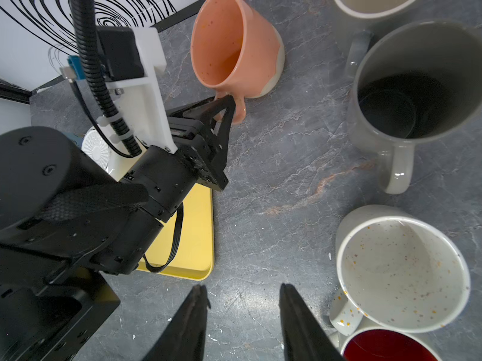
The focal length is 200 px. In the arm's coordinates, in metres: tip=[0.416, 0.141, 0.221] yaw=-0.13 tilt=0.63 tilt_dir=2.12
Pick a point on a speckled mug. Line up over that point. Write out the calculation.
Speckled mug: pixel (399, 268)
Where the gripper would land: (302, 219)
Error right in the picture: about 0.109 m
Error up in the picture: about -0.045 m
Picture right, in the arm's axes = (cos(yaw), sin(yaw)) = (cos(-0.13), sin(-0.13)) = (0.992, -0.130)
Picture up, in the arm's axes = (-sin(yaw), cos(yaw)) = (0.130, 0.992)
Move = error right * picture right + error up * picture up = 0.109 * (0.992, -0.130) + (-0.045) * (0.130, 0.992) = (0.102, -0.059) m
New position = tip + move = (0.416, 0.141) + (0.102, -0.059) = (0.518, 0.082) m
Length of the move = sqrt(0.102^2 + (-0.059)^2) = 0.118 m
Already lined up (within 0.02 m)? 0.118 >= 0.02, so no
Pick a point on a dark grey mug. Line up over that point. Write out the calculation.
Dark grey mug: pixel (420, 81)
Where the gripper would land: (302, 219)
Error right in the picture: about 0.118 m
Error up in the picture: about 0.139 m
Picture right, in the arm's axes = (cos(yaw), sin(yaw)) = (cos(-0.13), sin(-0.13)) = (0.992, -0.130)
Picture up, in the arm's axes = (-sin(yaw), cos(yaw)) = (0.130, 0.992)
Move = error right * picture right + error up * picture up = 0.118 * (0.992, -0.130) + 0.139 * (0.130, 0.992) = (0.135, 0.123) m
New position = tip + move = (0.416, 0.141) + (0.135, 0.123) = (0.551, 0.264) m
Length of the move = sqrt(0.135^2 + 0.123^2) = 0.183 m
Already lined up (within 0.02 m)? 0.183 >= 0.02, so no
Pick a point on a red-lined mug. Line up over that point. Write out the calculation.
Red-lined mug: pixel (392, 347)
Where the gripper would land: (302, 219)
Error right in the picture: about 0.102 m
Error up in the picture: about -0.133 m
Picture right, in the arm's axes = (cos(yaw), sin(yaw)) = (cos(-0.13), sin(-0.13)) = (0.992, -0.130)
Picture up, in the arm's axes = (-sin(yaw), cos(yaw)) = (0.130, 0.992)
Move = error right * picture right + error up * picture up = 0.102 * (0.992, -0.130) + (-0.133) * (0.130, 0.992) = (0.084, -0.145) m
New position = tip + move = (0.416, 0.141) + (0.084, -0.145) = (0.500, -0.004) m
Length of the move = sqrt(0.084^2 + (-0.145)^2) = 0.168 m
Already lined up (within 0.02 m)? 0.168 >= 0.02, so no
